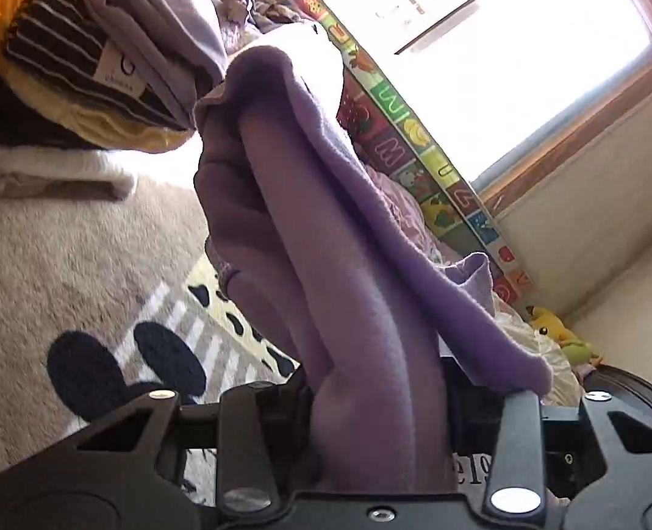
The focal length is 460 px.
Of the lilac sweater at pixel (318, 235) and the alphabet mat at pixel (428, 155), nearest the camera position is the lilac sweater.
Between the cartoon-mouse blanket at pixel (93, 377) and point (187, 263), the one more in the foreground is the cartoon-mouse blanket at pixel (93, 377).
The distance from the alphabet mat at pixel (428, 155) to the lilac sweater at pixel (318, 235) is 1.765 metres.
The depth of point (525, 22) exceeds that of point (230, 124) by 1.530 metres.
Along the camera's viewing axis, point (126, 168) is 0.420 metres out.
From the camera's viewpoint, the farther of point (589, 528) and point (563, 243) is point (563, 243).
